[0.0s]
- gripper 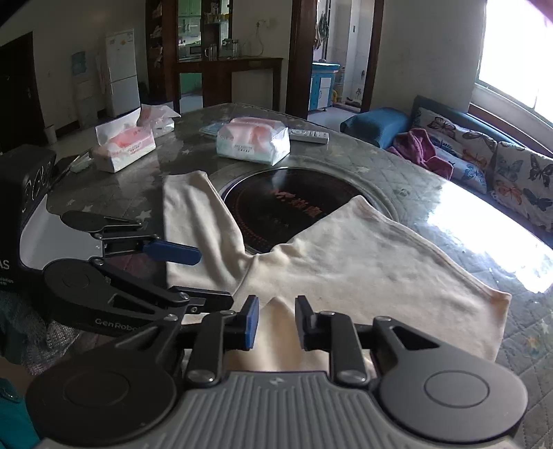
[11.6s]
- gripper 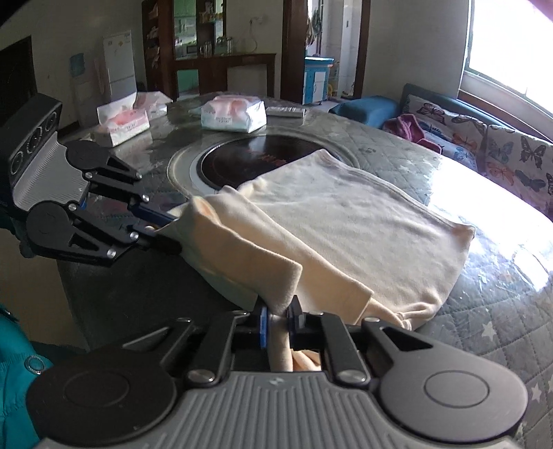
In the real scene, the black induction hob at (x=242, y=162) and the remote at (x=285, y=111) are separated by 27.9 centimeters, point to point.
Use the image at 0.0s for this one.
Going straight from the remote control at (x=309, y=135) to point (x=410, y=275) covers 40.1 centimeters.
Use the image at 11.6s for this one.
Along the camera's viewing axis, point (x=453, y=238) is 27.1 centimeters out.
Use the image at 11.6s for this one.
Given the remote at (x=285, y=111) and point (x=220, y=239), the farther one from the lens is the remote at (x=285, y=111).
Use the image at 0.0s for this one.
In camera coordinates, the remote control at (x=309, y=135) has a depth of 54.7 centimeters.
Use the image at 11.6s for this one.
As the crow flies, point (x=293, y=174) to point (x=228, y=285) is 24.0 centimeters.
